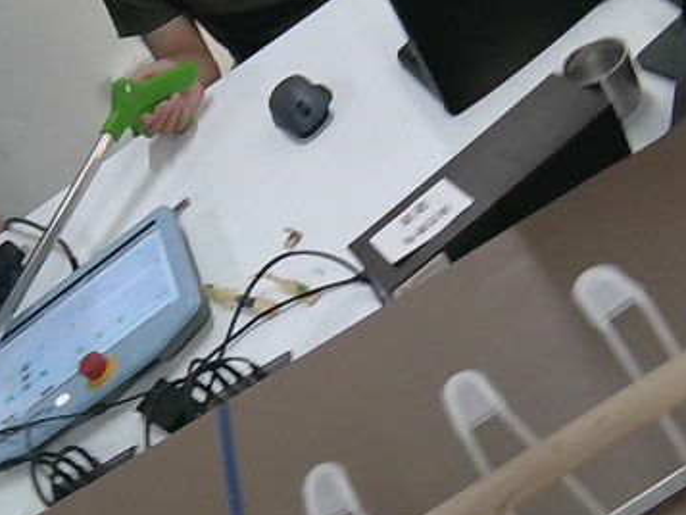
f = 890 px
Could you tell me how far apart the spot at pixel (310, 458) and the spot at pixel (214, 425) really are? 10 cm
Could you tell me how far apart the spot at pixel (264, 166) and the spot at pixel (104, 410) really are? 34 cm
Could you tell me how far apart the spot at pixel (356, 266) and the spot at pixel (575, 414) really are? 38 cm
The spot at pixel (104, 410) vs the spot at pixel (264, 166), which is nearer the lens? the spot at pixel (104, 410)
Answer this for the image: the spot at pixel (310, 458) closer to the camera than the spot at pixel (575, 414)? no
